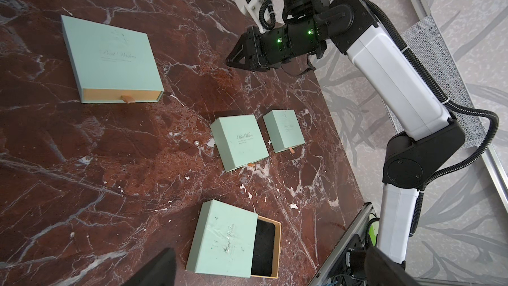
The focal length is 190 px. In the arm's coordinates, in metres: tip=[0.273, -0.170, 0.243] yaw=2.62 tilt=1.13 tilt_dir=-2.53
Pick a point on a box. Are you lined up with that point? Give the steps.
Box: at (236, 131)
Going straight down, the gripper lands at: (150, 258)
Error right in the image ≈ 0.085 m
Error up in the image ≈ 0.200 m
Image right, in the arm's axes = (cos(yaw), sin(yaw)) = (cos(2.62), sin(2.62)) = (-0.867, 0.498)
Image up, in the arm's axes = (-sin(yaw), cos(yaw)) = (-0.498, -0.867)
Move = error right × image right + error up × image up = 0.085 × (-0.867, 0.498) + 0.200 × (-0.498, -0.867) = (-0.173, -0.131) m
New position = tip + move = (0.273, -0.170) + (-0.173, -0.131) = (0.100, -0.301) m
Length of the move = √((-0.173)² + (-0.131)²) = 0.217 m
Lined up (within 0.02 m)? 0.217 ≥ 0.02, so no
